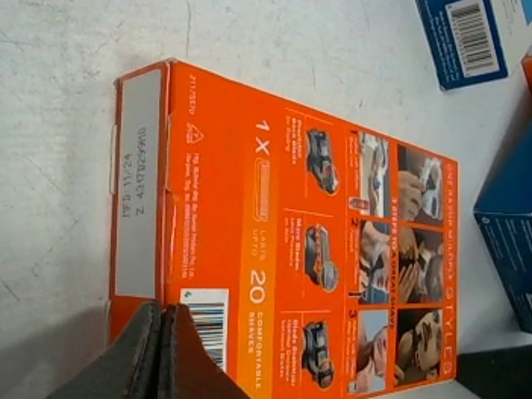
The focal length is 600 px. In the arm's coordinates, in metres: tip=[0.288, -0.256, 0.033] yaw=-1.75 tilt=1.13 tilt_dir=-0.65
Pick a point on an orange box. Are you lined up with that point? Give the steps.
Orange box: at (302, 228)
Where the gripper would land if it went straight down: (105, 310)
Gap right in the picture: about 0.053 m
Gap up in the picture: about 0.025 m
Picture right, in the arm's axes = (cos(yaw), sin(yaw)) = (cos(-1.75), sin(-1.75)) = (-0.178, -0.984)
Picture up, in the arm's axes = (-sin(yaw), cos(yaw)) = (0.984, -0.178)
Move = gap right * picture right + gap up * picture up = 0.053 * (-0.178, -0.984) + 0.025 * (0.984, -0.178) = (0.015, -0.057) m
New position = tip + move = (0.288, -0.256) + (0.015, -0.057) = (0.303, -0.313) m
Length of the move = sqrt(0.015^2 + (-0.057)^2) = 0.059 m
Lined up (within 0.02 m)? 0.059 >= 0.02, so no
